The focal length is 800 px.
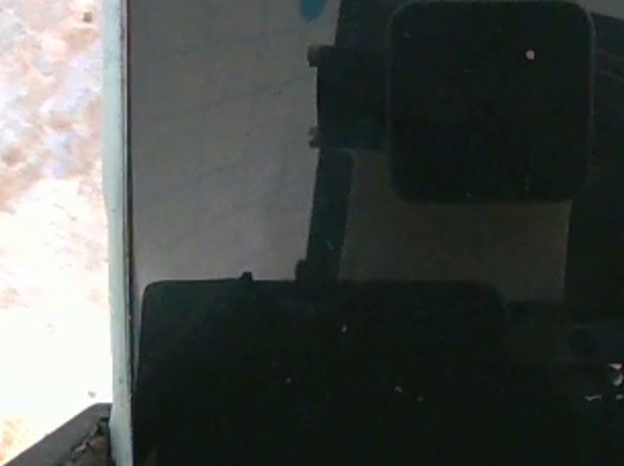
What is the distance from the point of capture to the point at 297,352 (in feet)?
0.290

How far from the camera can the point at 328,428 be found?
8.9cm

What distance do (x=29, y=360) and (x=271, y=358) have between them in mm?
136

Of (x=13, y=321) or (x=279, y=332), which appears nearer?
(x=279, y=332)

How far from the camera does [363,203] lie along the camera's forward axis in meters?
0.086

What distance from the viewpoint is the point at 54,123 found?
0.692ft

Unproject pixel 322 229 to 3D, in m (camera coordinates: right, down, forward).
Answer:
(0.001, 0.000, 0.087)

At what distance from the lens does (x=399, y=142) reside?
84 mm

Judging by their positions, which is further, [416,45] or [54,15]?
[54,15]

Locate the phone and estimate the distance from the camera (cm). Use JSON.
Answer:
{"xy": [459, 250], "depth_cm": 8.4}

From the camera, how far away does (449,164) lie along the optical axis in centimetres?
8.4

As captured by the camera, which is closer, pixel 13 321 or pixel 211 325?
pixel 211 325

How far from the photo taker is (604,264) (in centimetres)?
8.2

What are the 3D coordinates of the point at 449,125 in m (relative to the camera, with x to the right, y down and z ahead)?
(0.014, -0.011, 0.083)

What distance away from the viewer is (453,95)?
8.3cm

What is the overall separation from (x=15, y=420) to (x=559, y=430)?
0.157 m

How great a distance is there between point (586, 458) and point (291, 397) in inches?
1.28
